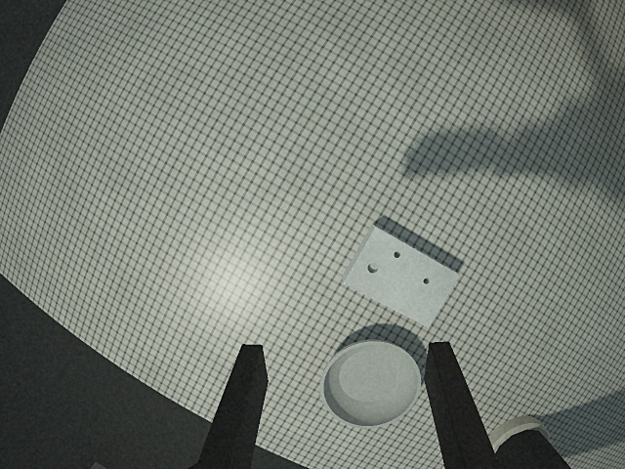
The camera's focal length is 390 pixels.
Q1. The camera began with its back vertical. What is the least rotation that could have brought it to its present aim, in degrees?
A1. 83°.

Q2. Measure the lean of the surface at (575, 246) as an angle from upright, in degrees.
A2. 90°.

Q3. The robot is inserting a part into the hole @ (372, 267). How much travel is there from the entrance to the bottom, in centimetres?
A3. 0.7 cm.

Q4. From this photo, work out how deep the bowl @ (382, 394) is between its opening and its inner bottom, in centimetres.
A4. 2.4 cm.

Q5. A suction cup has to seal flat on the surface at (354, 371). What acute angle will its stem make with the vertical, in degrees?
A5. 0°.

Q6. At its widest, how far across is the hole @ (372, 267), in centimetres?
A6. 1.0 cm.

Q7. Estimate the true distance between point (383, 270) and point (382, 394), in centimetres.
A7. 14.1 cm.

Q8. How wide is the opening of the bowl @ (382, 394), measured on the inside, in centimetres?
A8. 9.3 cm.

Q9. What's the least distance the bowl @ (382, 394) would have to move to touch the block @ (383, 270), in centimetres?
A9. 2.9 cm.

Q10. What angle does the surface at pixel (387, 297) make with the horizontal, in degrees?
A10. 0°.

